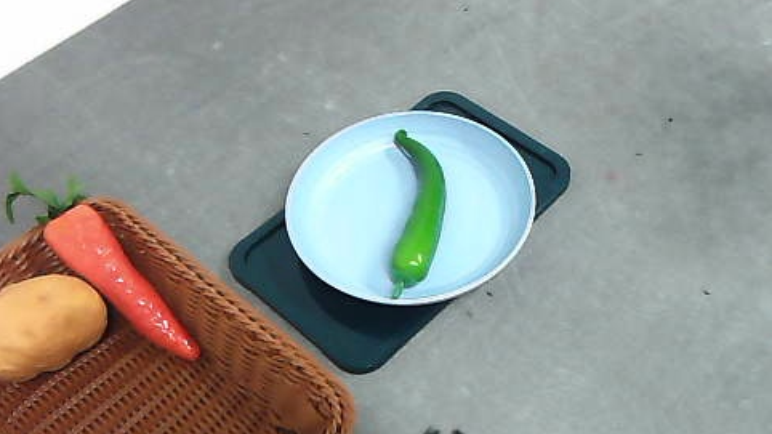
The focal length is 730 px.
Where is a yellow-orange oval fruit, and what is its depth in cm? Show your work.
Location: (44, 319)
Edge pixels: (18, 281), (49, 369)
Apparent size = sqrt((49 - 18)^2 + (369 - 281)^2) = 93 px
Actual size ≈ 6.3 cm
Distance = focal length * actual size / apparent size = 730 * 6.3 / 93 = 49.5 cm
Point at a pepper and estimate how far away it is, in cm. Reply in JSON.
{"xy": [418, 242], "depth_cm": 56.0}
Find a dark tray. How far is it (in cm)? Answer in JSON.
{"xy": [357, 332], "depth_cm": 54.4}
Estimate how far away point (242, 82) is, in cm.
70.5
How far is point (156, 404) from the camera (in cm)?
50.7
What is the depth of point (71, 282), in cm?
50.4
